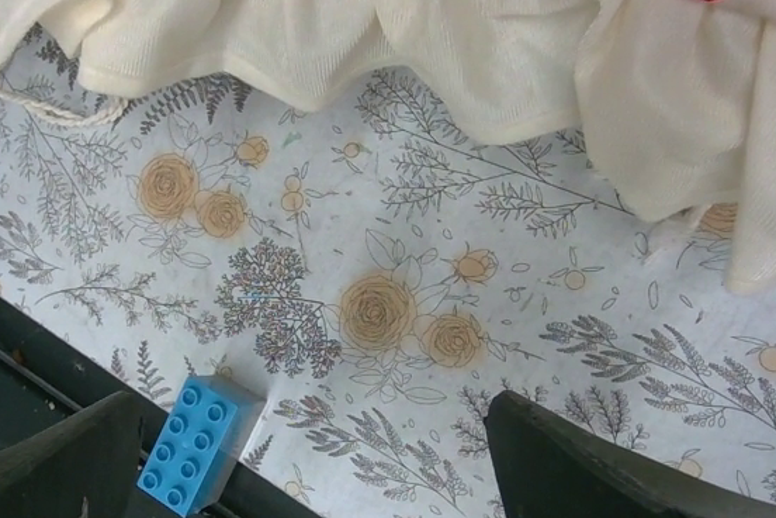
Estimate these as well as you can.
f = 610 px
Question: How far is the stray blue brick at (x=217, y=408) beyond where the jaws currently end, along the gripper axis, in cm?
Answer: 7.9 cm

